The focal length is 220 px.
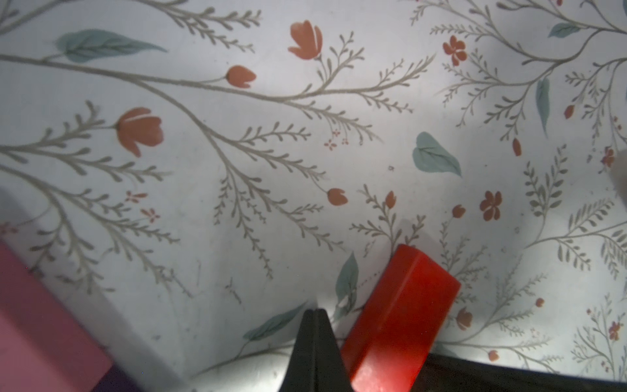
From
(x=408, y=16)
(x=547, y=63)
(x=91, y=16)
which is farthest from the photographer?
(x=547, y=63)

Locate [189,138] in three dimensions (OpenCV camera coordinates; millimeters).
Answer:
(-47, -20, 84)

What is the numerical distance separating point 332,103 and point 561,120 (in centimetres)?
15.2

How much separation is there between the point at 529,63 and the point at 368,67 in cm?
10.6

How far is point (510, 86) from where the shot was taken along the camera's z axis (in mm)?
125

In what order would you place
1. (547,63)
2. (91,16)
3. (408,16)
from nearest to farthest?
(91,16) < (408,16) < (547,63)

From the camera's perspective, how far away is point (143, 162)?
0.263 ft

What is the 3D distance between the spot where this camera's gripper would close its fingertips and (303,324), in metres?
0.014

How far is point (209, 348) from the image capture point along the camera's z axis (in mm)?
87

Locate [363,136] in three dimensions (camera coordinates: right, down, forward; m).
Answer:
(0.023, -0.026, 0.102)

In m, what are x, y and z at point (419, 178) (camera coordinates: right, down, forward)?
(0.054, -0.008, 0.110)

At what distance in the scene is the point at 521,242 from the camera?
0.424 feet

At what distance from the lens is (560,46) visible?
135mm

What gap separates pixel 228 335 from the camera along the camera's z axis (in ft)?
0.290

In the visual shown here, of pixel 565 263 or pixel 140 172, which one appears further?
pixel 565 263

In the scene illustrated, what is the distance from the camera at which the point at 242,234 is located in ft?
0.292

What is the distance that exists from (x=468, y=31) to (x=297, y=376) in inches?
6.54

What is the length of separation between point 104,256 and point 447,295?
136 mm

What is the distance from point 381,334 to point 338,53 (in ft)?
0.377

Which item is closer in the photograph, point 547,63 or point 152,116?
point 152,116

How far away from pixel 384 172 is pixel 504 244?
8.6 cm

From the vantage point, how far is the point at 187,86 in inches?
3.28

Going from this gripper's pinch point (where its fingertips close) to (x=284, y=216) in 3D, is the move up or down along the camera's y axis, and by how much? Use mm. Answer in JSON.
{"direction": "up", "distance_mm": 42}

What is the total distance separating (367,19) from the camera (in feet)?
0.335

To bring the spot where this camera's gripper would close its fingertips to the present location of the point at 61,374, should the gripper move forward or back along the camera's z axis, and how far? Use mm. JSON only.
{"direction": "back", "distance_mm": 31}

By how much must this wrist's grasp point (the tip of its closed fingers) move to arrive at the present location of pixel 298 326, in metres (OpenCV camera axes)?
(-0.006, 0.003, 0.000)

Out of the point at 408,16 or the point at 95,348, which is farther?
the point at 408,16
